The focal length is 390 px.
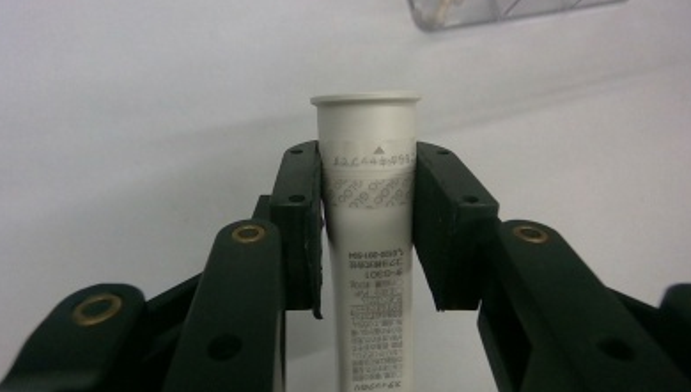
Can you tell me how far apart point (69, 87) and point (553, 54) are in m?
0.220

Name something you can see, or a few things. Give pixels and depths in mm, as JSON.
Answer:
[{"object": "white tube", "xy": [365, 132], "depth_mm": 82}]

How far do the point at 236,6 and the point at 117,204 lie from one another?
0.322ft

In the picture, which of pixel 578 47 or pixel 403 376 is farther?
pixel 578 47

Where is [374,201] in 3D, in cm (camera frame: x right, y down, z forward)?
(0.7, 0.1, 8.8)

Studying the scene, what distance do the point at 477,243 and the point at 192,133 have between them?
12.4cm

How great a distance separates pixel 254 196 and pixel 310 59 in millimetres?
66

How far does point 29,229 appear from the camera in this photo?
137mm

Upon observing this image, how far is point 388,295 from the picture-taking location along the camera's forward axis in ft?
0.303

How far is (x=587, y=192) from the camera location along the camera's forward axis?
0.184 meters

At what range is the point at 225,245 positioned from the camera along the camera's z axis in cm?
7.0

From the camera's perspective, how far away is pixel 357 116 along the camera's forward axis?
0.269 feet

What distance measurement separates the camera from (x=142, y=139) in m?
0.151

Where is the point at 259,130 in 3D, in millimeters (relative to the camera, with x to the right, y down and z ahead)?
(-36, -27, 160)

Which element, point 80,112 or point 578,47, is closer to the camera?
point 80,112

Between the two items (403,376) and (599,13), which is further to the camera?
(599,13)

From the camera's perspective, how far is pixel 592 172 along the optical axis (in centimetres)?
18.6

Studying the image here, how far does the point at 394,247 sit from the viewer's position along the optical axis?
93 mm
